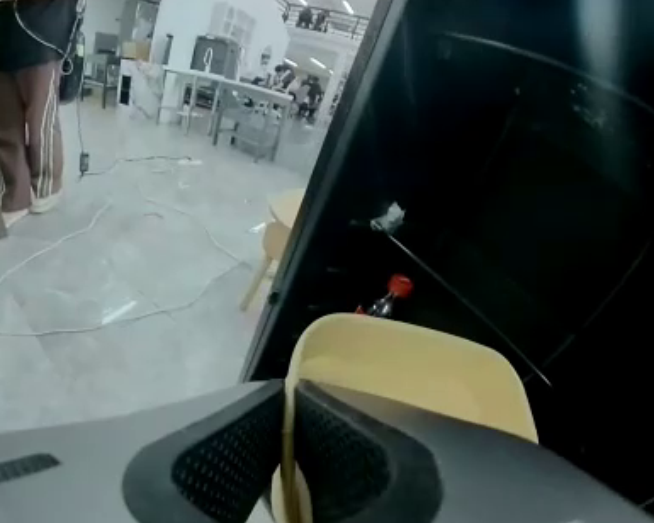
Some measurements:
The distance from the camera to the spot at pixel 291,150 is 298.7 centimeters.
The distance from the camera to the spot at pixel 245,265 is 118.9 centimeters.
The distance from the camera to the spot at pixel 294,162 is 290.4 centimeters.
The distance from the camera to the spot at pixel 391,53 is 17.3 centimeters.
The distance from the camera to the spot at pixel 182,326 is 78.8 centimeters.
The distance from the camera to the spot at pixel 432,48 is 18.0 centimeters.
